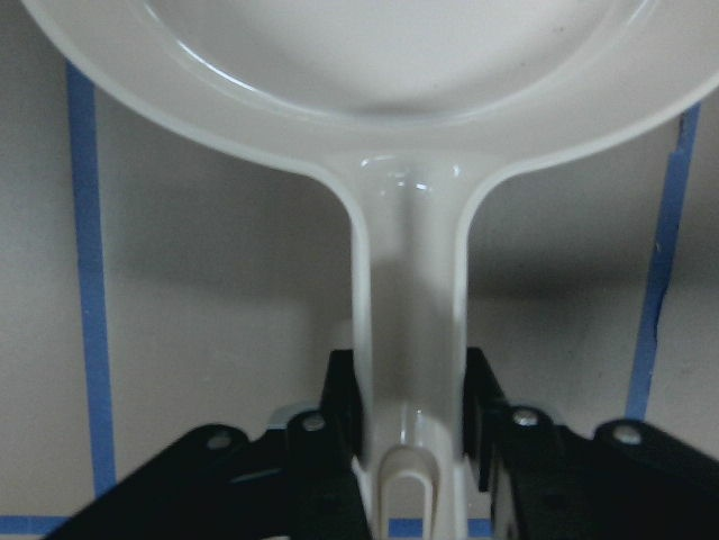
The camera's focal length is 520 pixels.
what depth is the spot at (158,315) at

That's 21.8 cm.

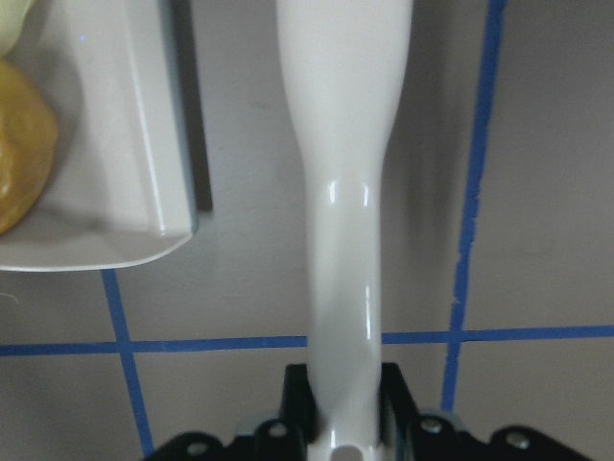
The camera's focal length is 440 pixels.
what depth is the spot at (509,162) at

That's 26.8 cm.

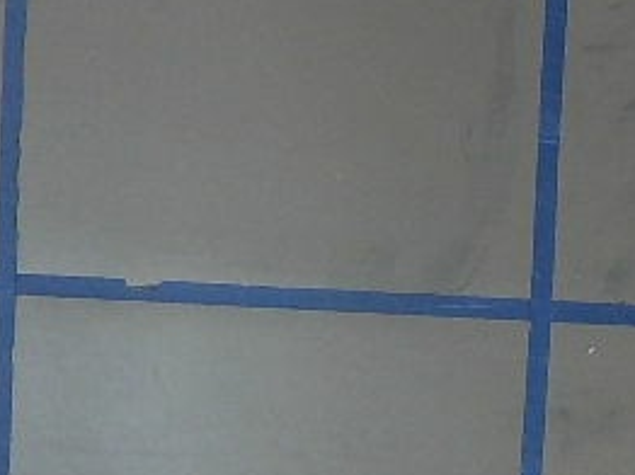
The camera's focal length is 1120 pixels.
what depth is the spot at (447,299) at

That's 50.9 cm.

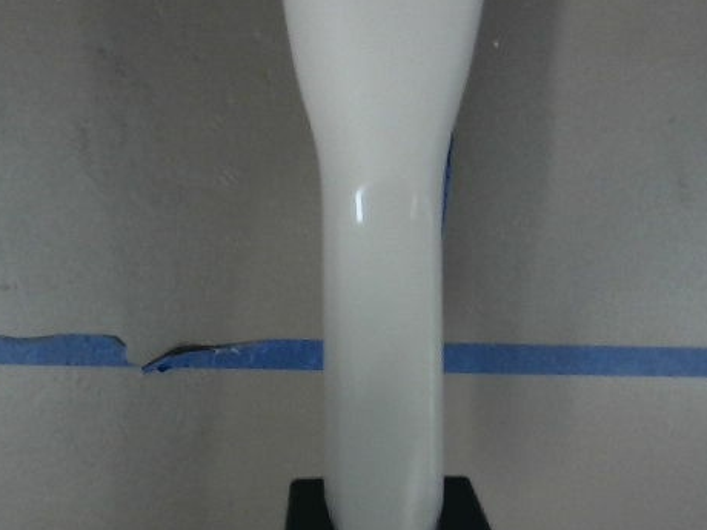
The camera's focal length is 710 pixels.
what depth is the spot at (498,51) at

That's 18.4 cm.

